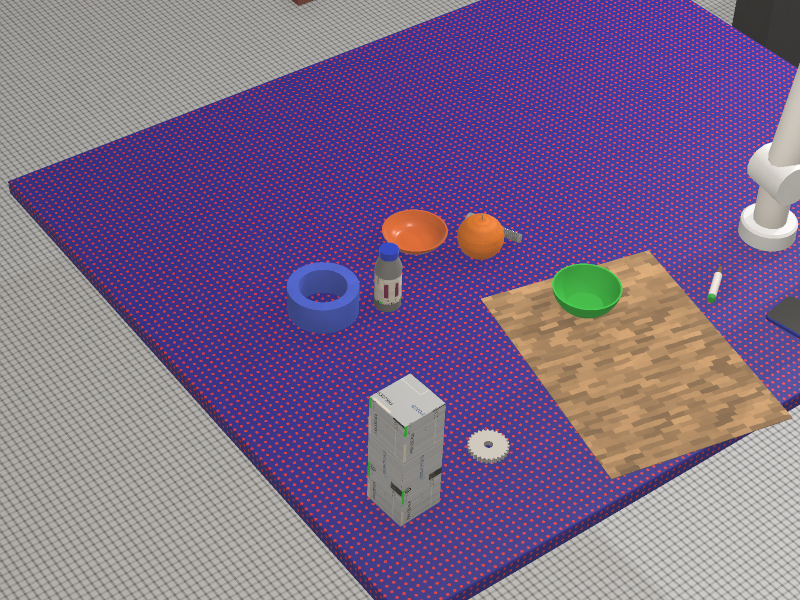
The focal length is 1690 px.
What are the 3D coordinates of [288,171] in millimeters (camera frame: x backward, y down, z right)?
(-2889, -220, -191)

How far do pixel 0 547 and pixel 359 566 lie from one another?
1.238m

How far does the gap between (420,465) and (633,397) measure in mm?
412

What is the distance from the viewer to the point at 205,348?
2.558m

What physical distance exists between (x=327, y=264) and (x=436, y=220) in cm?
22.8

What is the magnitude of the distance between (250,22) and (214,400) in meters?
2.365

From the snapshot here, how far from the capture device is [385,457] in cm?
225.3

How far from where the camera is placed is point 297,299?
257.5 centimetres

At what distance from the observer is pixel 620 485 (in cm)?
237.4

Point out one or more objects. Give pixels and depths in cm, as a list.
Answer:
- marker (715, 285): 267.8 cm
- gear (485, 452): 240.2 cm

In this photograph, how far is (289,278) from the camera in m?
2.610

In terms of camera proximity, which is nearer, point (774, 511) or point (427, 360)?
point (427, 360)

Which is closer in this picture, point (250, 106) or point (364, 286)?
point (364, 286)

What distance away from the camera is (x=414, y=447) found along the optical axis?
221.8cm

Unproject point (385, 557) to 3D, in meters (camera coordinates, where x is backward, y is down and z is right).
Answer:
(-2.266, 0.346, -0.019)

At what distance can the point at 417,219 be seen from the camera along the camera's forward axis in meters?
2.778

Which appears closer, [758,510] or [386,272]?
[386,272]

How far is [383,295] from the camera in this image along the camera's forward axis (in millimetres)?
2608
